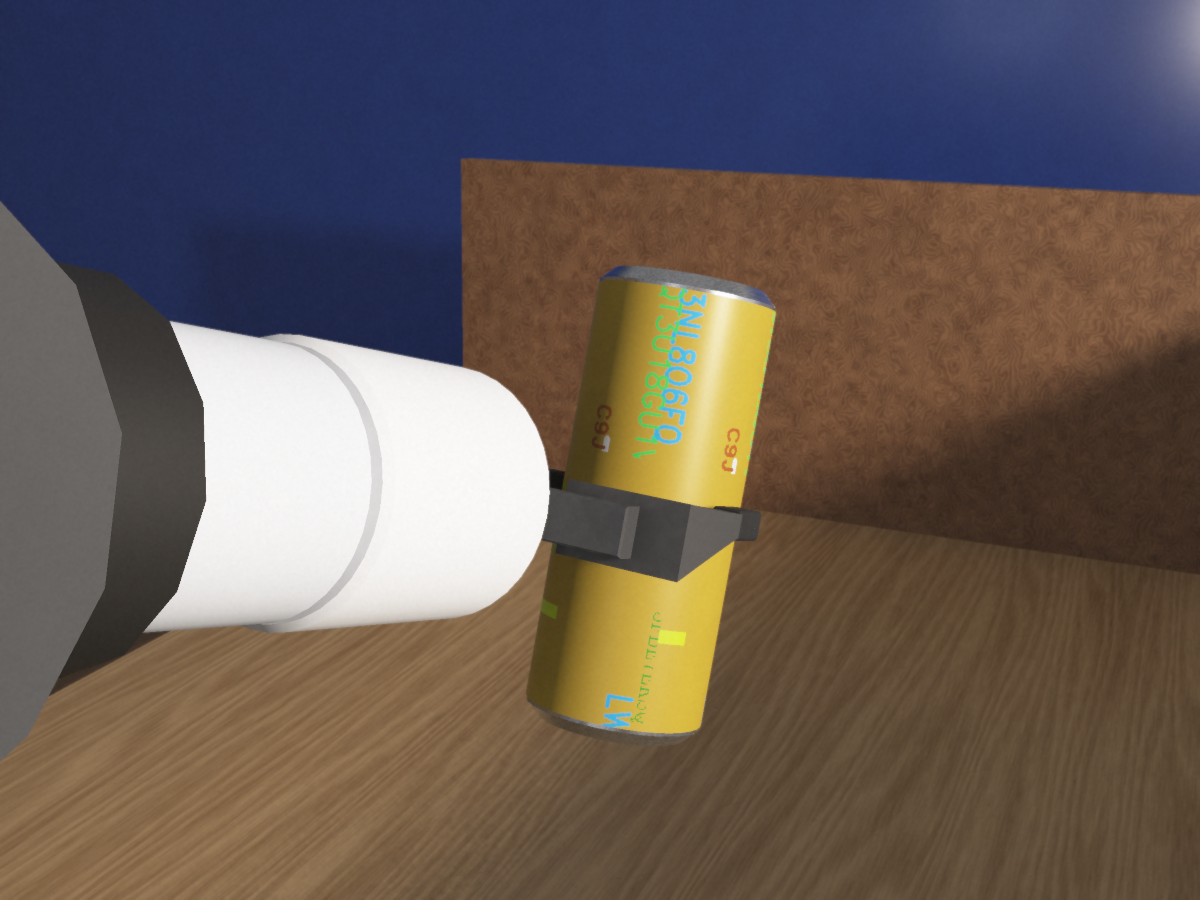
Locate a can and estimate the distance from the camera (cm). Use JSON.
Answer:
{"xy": [664, 443], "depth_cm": 38.6}

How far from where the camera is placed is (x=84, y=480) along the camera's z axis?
0.540ft

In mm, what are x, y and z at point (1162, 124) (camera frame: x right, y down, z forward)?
(1149, -665, 2835)

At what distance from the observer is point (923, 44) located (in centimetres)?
293.4

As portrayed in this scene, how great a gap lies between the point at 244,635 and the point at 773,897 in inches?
22.67

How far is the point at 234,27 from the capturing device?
3403mm

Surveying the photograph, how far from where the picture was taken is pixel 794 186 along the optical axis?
4.902 feet

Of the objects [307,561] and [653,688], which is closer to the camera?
[307,561]

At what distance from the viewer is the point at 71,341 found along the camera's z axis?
0.16 meters

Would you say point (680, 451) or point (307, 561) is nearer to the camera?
point (307, 561)

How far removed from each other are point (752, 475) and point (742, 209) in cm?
30.3

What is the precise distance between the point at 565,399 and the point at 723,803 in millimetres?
772

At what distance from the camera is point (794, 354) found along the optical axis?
154.0 cm

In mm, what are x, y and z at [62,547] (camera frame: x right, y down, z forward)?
(-63, 12, 164)

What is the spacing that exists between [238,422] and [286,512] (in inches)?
0.72

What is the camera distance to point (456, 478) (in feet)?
0.89

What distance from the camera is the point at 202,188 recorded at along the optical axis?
3544 mm

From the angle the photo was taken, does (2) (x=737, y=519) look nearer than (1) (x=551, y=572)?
Yes
